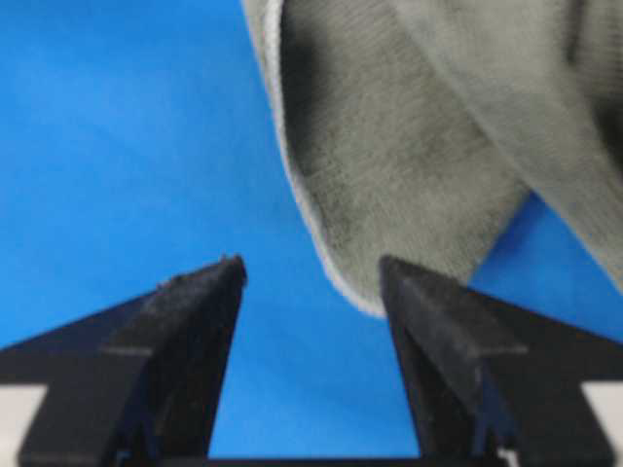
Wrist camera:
- viewer distance to the point at column 23, row 298: 25.4 centimetres
- the point at column 299, row 393 depth from viewpoint: 23.1 centimetres
- viewer distance to the point at column 354, row 288: 21.5 centimetres
- the point at column 520, row 216 range from camera: 21.5 centimetres
- camera range to the point at column 338, row 393: 22.8 centimetres
- the point at column 102, row 40 depth from viewpoint: 24.5 centimetres
